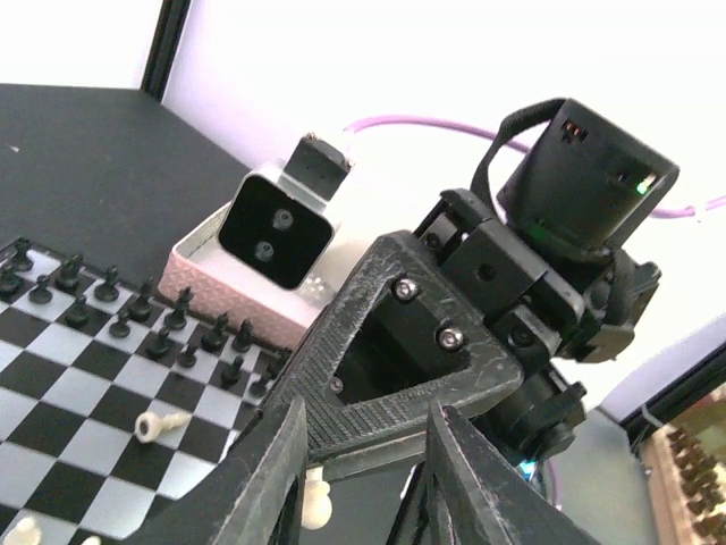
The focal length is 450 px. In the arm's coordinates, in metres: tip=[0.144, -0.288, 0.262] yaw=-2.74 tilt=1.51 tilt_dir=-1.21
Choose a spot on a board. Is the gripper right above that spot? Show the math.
Board: at (76, 385)
Going straight down, the gripper lands at: (341, 461)
Gap right in the image: about -0.112 m
Gap up in the image: about 0.163 m
Image right, in the arm's axes = (cos(yaw), sin(yaw)) = (cos(-2.74), sin(-2.74)) = (-0.920, -0.391)
Image up, in the arm's axes = (-sin(yaw), cos(yaw)) = (0.391, -0.920)
Move = gap right * image right + gap up * image up = -0.112 * (-0.920, -0.391) + 0.163 * (0.391, -0.920) = (0.167, -0.106) m
Target = tip + move = (0.144, -0.288) + (0.167, -0.106) = (0.311, -0.394) m
Length of the move = sqrt(0.167^2 + (-0.106)^2) = 0.198 m
Lined up (within 0.02 m)? 0.198 >= 0.02, so no
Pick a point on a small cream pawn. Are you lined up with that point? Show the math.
Small cream pawn: at (150, 426)
Going straight down, the gripper lands at: (341, 461)
Gap right in the image: about -0.054 m
Gap up in the image: about 0.140 m
Image right, in the arm's axes = (cos(yaw), sin(yaw)) = (cos(-2.74), sin(-2.74)) = (-0.920, -0.391)
Image up, in the arm's axes = (-sin(yaw), cos(yaw)) = (0.391, -0.920)
Move = gap right * image right + gap up * image up = -0.054 * (-0.920, -0.391) + 0.140 * (0.391, -0.920) = (0.104, -0.108) m
Target = tip + move = (0.144, -0.288) + (0.104, -0.108) = (0.248, -0.396) m
Length of the move = sqrt(0.104^2 + (-0.108)^2) = 0.150 m
Lined up (within 0.02 m)? 0.150 >= 0.02, so no
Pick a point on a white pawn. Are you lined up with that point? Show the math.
White pawn: at (28, 525)
Going straight down, the gripper lands at: (341, 461)
Gap right in the image: about -0.084 m
Gap up in the image: about 0.067 m (measured parallel to the ground, though from here the point appears below the landing spot)
Image right, in the arm's axes = (cos(yaw), sin(yaw)) = (cos(-2.74), sin(-2.74)) = (-0.920, -0.391)
Image up, in the arm's axes = (-sin(yaw), cos(yaw)) = (0.391, -0.920)
Move = gap right * image right + gap up * image up = -0.084 * (-0.920, -0.391) + 0.067 * (0.391, -0.920) = (0.103, -0.029) m
Target = tip + move = (0.144, -0.288) + (0.103, -0.029) = (0.247, -0.317) m
Length of the move = sqrt(0.103^2 + (-0.029)^2) = 0.107 m
Lined up (within 0.02 m)? 0.107 >= 0.02, so no
